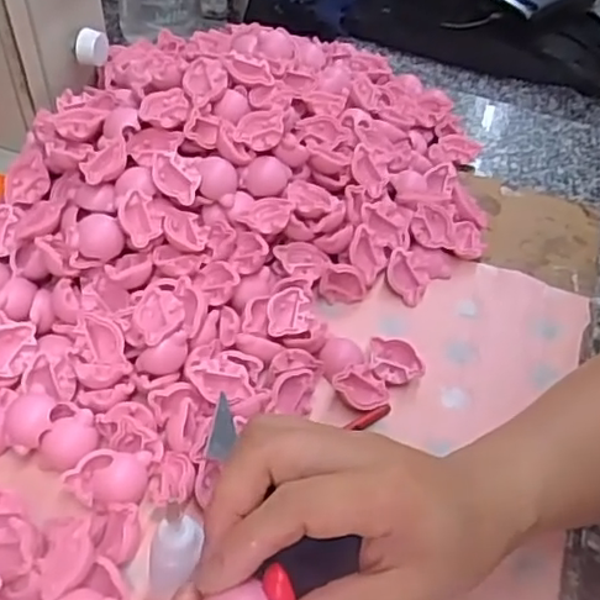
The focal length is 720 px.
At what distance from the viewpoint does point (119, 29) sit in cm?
66.7

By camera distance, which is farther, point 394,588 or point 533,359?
point 533,359

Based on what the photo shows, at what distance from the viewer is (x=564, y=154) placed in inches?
23.59

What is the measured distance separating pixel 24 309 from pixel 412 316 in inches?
9.51

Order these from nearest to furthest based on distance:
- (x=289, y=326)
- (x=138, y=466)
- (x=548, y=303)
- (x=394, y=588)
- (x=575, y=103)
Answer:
(x=394, y=588)
(x=138, y=466)
(x=289, y=326)
(x=548, y=303)
(x=575, y=103)

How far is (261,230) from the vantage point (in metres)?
0.452

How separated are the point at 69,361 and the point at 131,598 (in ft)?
0.439

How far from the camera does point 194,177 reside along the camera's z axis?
448mm

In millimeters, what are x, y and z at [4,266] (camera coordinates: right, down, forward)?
(-187, -21, 457)

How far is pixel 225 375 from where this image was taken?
40.7 cm

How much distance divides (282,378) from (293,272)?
0.080 metres

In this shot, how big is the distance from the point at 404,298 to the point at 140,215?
17.9cm

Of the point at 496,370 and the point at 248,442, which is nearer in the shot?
the point at 248,442

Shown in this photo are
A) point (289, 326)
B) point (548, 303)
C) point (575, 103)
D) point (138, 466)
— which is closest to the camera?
point (138, 466)

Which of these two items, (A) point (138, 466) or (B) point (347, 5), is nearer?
(A) point (138, 466)

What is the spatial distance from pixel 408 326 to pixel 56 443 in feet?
0.736

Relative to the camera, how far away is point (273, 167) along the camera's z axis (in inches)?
18.61

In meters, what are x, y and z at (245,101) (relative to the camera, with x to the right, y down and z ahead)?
(-0.037, -0.132, 0.482)

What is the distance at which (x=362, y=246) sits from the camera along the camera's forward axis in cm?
47.1

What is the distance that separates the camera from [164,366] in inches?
16.05

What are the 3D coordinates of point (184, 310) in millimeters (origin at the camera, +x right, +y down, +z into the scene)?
(-66, 6, 410)

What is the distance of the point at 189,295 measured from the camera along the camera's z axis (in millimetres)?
421

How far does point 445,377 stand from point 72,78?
0.340 m
